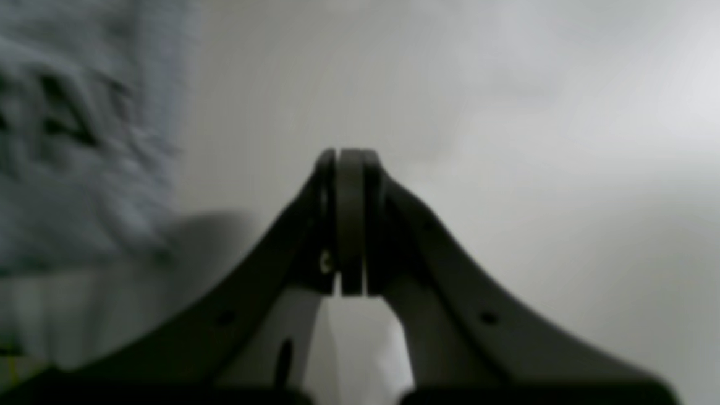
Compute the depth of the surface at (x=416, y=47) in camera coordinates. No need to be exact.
About 17 cm.
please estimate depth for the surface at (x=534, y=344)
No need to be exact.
About 5 cm.
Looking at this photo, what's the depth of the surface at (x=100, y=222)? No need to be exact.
About 17 cm.
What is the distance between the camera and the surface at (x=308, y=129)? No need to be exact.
About 17 cm.
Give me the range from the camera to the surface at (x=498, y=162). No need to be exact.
About 17 cm.
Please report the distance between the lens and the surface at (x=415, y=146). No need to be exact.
About 17 cm.
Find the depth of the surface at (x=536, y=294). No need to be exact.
About 18 cm.
